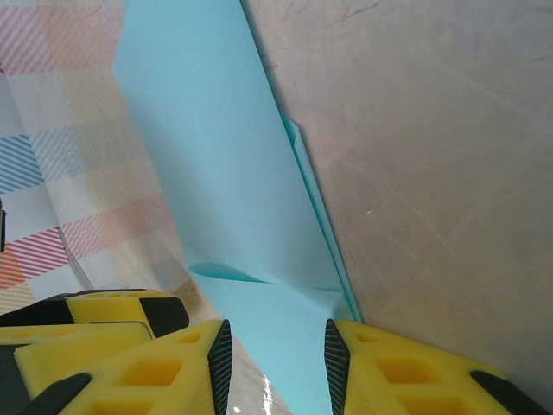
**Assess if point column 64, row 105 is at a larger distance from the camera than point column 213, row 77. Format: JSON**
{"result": true}

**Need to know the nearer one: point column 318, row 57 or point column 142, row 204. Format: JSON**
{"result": "point column 318, row 57"}

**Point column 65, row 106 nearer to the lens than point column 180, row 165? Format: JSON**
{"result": false}

